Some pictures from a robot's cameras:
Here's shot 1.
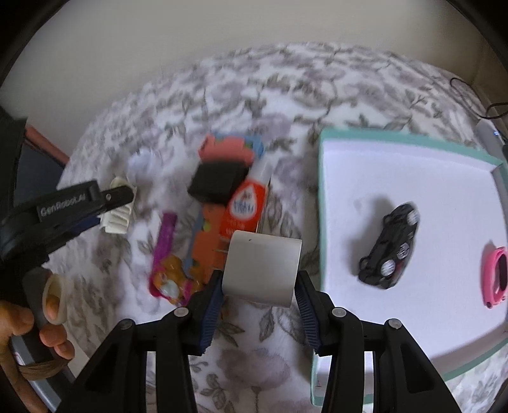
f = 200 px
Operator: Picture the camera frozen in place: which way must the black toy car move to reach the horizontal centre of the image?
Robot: left
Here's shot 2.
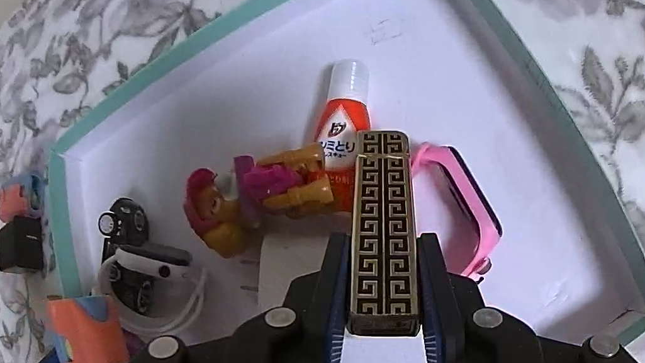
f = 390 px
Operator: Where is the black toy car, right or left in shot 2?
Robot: left
